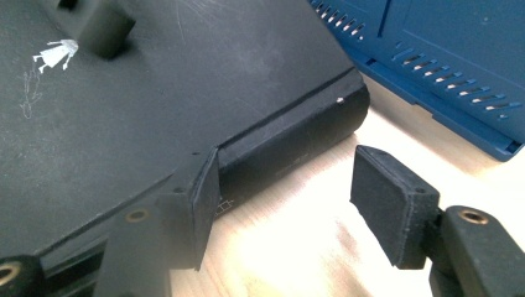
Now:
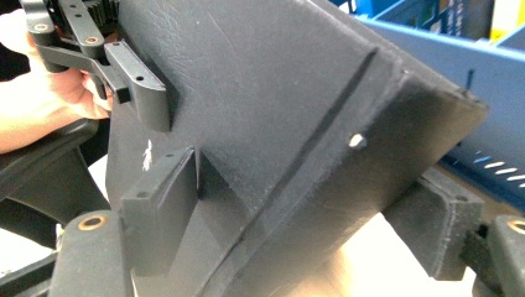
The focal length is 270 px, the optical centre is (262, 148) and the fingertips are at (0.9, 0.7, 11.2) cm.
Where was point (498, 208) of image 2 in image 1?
[412, 112]
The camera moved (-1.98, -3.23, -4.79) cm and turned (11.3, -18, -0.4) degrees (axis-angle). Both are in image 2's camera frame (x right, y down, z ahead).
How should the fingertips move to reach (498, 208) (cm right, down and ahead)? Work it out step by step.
In image 1: (412, 112)
Lens distortion: small
Corrected for the turn = (412, 112) rotated by (-11.3, 18, 0.4) degrees = (550, 165)
Parallax in x = 550 - 498 = 52 px
Pixels from centre = 550 - 262 = 288 px
Depth = (focal length × move right - pixels from centre × move ahead) / parallax = (270 × (-1.98) - 288 × (-4.79)) / 52 = (-534.6 - (-1379.52)) / 52 = 844.92 / 52 = 16.2 cm
Right of the camera ≈ 14.3 cm
Down from the camera ≈ 3.7 cm
From the fingertips = (right, down, depth) - fingertips = (14.3, 3.7, 16.2) - (0.9, 0.7, 11.2) = (13.4, 3.0, 5.0) cm
Between the fingers? no
